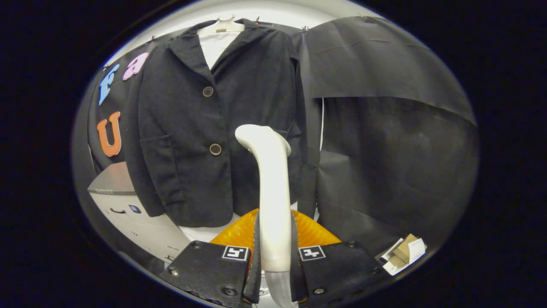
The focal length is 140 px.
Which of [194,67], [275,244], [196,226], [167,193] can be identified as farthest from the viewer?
[196,226]

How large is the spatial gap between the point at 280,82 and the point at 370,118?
1.737ft

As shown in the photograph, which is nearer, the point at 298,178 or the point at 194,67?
the point at 194,67

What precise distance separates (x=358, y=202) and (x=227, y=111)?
861mm

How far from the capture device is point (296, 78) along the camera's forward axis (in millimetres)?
304

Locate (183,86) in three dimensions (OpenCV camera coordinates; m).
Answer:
(-0.186, -0.158, 0.187)

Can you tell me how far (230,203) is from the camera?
27.1 centimetres

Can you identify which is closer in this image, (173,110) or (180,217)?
(173,110)

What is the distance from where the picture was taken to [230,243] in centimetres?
7.0

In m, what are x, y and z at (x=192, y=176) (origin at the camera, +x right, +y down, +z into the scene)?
(-0.164, 0.047, 0.229)

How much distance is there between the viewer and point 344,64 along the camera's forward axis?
49.1 cm

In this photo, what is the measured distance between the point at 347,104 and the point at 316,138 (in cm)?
35.1

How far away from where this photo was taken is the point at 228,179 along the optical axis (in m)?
0.264

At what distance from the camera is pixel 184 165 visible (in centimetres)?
21.8

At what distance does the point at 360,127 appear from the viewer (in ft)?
2.031

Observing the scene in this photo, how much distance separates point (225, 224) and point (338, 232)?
0.929 meters

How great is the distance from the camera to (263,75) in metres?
0.252

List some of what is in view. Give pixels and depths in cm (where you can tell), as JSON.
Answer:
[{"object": "white hanger", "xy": [222, 26]}, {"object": "dark jacket", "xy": [205, 128], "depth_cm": 22.5}, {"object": "grey-white box-like appliance", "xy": [128, 205]}, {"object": "garment steamer", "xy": [273, 184]}]
